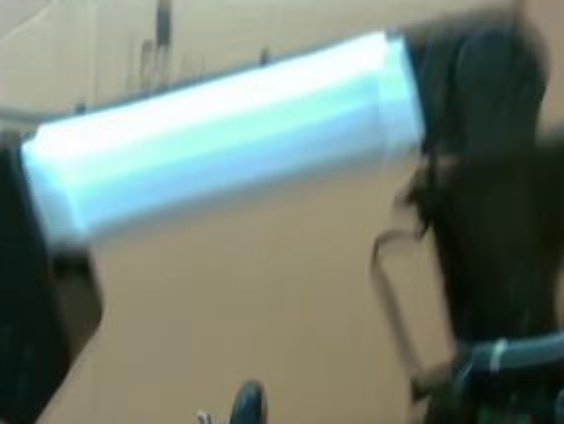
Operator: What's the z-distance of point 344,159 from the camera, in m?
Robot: 0.292 m
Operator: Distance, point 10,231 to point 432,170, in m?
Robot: 0.192 m
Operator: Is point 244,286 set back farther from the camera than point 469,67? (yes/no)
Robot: Yes
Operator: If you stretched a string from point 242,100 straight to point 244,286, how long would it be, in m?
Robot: 0.683 m
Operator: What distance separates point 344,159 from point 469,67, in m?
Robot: 0.067 m
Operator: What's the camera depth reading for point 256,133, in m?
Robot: 0.285 m
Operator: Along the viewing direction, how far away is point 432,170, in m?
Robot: 0.298 m
